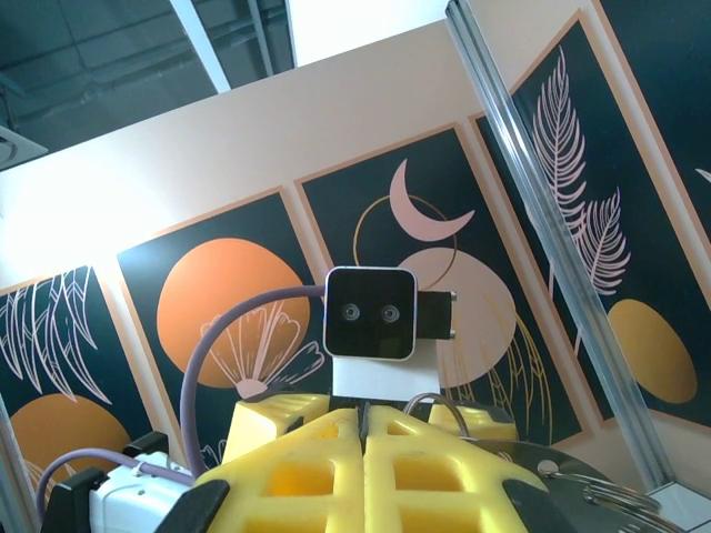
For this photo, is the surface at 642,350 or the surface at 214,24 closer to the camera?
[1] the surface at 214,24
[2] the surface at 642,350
[2] the surface at 642,350
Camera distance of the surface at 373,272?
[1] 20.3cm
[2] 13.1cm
[1] 20.3cm
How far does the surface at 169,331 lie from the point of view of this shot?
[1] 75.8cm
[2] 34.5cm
[1] 75.8cm
